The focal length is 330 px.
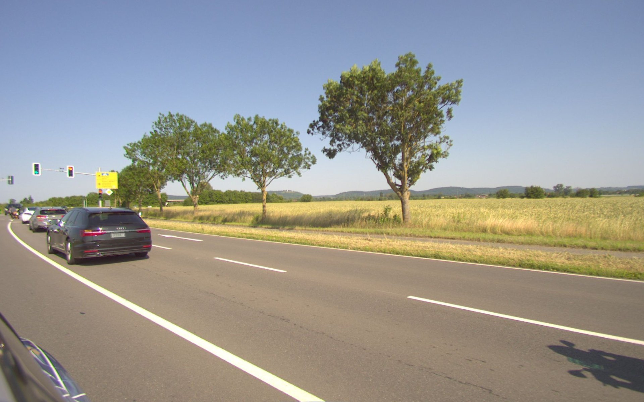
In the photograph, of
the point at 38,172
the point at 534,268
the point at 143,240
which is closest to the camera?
the point at 534,268

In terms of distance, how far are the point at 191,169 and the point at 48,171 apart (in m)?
16.4

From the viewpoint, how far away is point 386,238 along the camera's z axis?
16.3 meters

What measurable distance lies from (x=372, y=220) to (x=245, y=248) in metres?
11.7

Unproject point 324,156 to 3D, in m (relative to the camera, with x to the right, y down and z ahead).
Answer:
(0.46, -2.50, 20.02)

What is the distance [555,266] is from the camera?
771 centimetres

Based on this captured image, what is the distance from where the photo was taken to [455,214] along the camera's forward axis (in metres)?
21.8

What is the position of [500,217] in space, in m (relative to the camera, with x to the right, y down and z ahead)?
(10.30, 0.95, 18.79)

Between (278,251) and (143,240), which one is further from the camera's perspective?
(278,251)

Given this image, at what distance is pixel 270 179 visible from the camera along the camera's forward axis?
1218 inches

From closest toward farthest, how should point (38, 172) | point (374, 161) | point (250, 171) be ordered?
point (374, 161) < point (250, 171) < point (38, 172)

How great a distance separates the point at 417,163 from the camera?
61.1ft

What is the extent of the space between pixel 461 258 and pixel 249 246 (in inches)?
281

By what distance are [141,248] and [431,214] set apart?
18.4 metres

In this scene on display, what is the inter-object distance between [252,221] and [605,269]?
25.8 meters

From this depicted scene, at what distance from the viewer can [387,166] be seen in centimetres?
1927

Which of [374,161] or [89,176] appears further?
[89,176]

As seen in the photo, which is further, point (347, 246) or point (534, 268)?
point (347, 246)

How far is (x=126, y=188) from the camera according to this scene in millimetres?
69357

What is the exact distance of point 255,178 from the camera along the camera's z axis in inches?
1165

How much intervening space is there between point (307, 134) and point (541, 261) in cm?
1588

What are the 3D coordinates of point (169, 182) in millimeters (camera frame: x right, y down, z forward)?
(-23848, -2708, 54031)

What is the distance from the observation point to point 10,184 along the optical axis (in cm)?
5351
